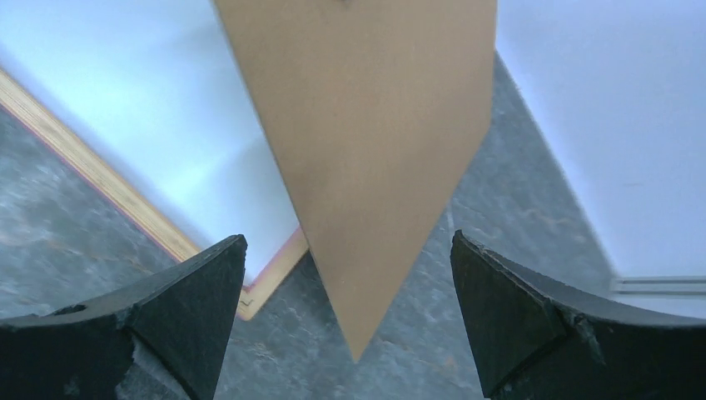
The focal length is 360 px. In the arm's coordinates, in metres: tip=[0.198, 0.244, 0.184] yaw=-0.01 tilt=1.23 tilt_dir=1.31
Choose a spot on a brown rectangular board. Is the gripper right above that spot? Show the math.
Brown rectangular board: at (62, 141)
Going straight down, the gripper lands at: (226, 270)
Gap right in the image: about -0.119 m
Gap up in the image: about 0.080 m
Image right, in the arm's axes = (cos(yaw), sin(yaw)) = (cos(-0.01), sin(-0.01)) = (1.000, -0.010)
Image up, in the arm's axes = (-sin(yaw), cos(yaw)) = (0.010, 1.000)
Move = gap right * image right + gap up * image up = -0.119 * (1.000, -0.010) + 0.080 * (0.010, 1.000) = (-0.118, 0.081) m
Target = tip + move = (0.198, 0.244) + (-0.118, 0.081) = (0.080, 0.325) m
Length of the move = sqrt((-0.118)^2 + 0.081^2) = 0.143 m
Lined up (within 0.02 m)? 0.143 >= 0.02, so no
